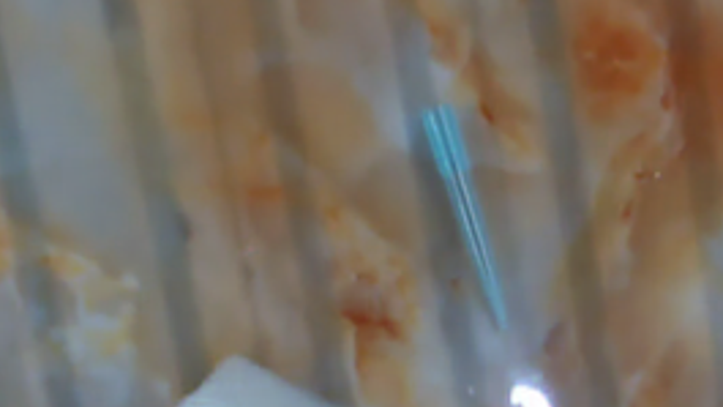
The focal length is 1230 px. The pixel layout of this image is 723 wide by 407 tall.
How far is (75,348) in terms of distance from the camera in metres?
0.375

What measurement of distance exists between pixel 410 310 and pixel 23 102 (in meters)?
0.126

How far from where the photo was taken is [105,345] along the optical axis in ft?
1.228

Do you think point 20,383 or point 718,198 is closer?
point 718,198

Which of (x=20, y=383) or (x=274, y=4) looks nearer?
(x=274, y=4)

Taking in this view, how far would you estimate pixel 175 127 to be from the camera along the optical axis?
363 millimetres

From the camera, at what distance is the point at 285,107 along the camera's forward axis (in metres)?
0.359

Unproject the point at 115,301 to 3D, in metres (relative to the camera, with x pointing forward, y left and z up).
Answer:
(0.372, 0.072, -0.029)

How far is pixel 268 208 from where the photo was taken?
36.4cm

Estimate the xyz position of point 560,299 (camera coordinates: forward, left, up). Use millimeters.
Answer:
(361, -59, -28)

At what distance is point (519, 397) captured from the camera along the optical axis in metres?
0.366

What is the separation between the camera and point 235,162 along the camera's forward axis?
1.191ft

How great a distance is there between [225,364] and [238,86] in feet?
0.267

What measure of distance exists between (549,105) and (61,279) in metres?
0.152

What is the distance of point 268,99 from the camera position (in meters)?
0.359

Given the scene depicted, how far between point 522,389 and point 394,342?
1.61 inches

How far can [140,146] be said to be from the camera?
365 mm

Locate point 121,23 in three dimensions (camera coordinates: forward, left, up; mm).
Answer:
(360, 68, 51)

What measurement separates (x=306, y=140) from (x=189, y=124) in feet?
0.111

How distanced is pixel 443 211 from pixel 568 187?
0.037 metres
